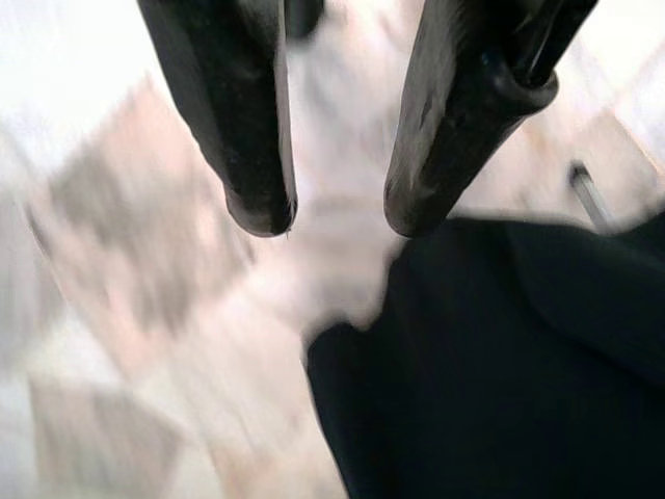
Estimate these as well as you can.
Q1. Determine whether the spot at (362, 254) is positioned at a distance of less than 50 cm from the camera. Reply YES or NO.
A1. NO

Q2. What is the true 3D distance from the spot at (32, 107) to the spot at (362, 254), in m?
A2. About 0.536 m

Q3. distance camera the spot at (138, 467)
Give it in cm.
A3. About 81.9 cm

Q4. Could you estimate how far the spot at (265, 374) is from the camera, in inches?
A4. About 30.1 in

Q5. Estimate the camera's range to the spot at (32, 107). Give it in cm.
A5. About 59.1 cm

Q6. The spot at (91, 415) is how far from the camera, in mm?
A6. About 769 mm

